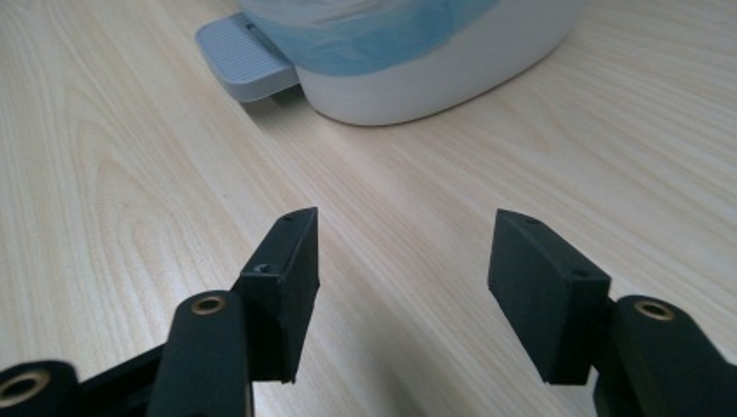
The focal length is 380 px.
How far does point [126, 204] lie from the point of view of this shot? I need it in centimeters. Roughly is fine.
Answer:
about 18 centimeters
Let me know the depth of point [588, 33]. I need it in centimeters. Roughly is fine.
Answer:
about 22 centimeters
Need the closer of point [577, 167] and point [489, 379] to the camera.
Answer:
point [489, 379]
